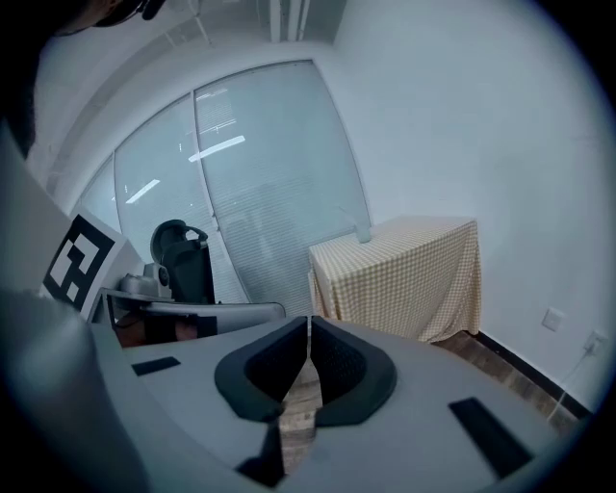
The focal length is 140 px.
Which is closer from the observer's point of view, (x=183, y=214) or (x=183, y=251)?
(x=183, y=251)

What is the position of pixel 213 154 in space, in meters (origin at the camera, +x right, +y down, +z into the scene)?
(-0.691, -0.653, 0.838)

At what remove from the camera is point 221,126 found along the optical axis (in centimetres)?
80.5

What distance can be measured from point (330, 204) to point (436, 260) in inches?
29.07

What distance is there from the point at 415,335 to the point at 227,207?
1383 mm

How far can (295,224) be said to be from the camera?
3.301ft

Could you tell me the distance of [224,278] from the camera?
3.231ft

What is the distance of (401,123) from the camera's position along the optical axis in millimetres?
612

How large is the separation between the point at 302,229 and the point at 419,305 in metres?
0.814

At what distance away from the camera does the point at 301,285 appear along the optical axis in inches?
42.77

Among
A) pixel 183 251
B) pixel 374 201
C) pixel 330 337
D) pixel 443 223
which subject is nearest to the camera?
pixel 330 337

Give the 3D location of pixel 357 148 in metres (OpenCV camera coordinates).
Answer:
(0.363, -0.721, 0.944)

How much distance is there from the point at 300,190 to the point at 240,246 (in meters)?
0.580

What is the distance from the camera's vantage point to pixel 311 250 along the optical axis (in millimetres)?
876

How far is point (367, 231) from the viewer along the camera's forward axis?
2.212 ft

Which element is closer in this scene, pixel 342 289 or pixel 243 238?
pixel 342 289

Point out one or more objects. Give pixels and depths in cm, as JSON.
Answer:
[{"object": "tabletop", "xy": [405, 273], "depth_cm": 46.1}]

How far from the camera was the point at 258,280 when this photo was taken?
103.6 centimetres
